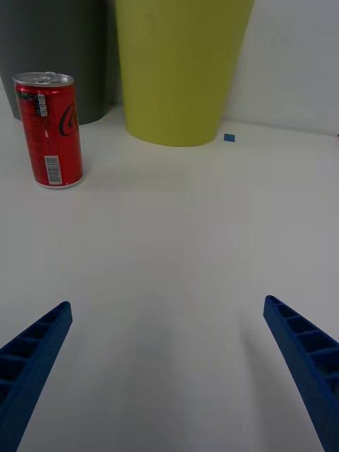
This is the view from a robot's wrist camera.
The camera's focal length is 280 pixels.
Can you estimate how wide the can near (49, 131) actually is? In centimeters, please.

5.0 centimeters

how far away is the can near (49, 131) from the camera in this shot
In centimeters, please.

25.5 centimeters

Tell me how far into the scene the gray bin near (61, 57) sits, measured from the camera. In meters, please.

0.389 meters

